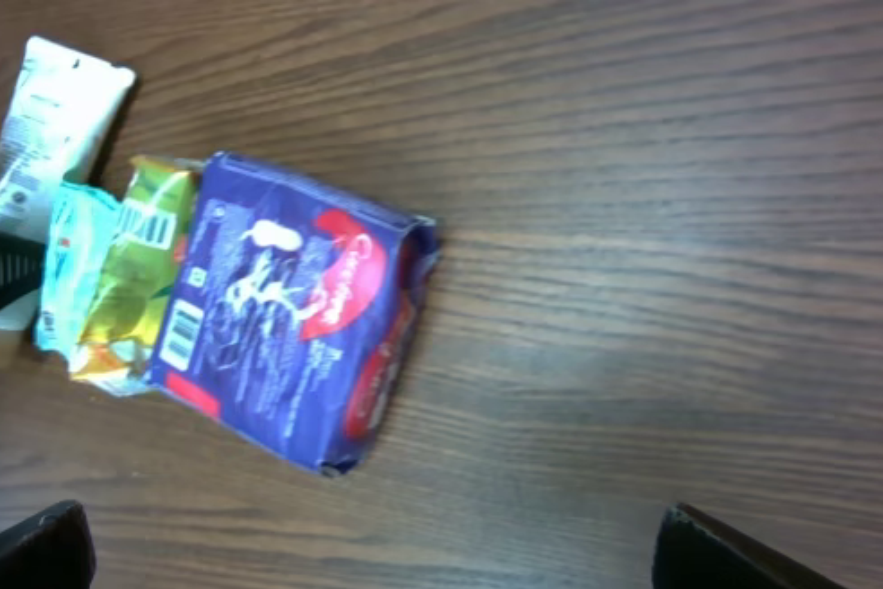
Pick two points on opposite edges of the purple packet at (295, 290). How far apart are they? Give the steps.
Physical size: about 12.4 cm
Edges: (246, 436), (330, 188)
Apparent size = sqrt((330 - 246)^2 + (436 - 188)^2) = 262 px
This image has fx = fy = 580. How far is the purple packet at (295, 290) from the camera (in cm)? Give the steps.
Distance = focal length * physical size / apparent size = 580 * 12.4 / 262 = 27.5 cm
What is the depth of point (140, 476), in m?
0.372
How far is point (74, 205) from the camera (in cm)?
35.3
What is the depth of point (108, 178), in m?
0.388
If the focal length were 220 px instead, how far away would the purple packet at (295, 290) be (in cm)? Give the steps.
Distance = focal length * physical size / apparent size = 220 * 12.4 / 262 = 10.4 cm
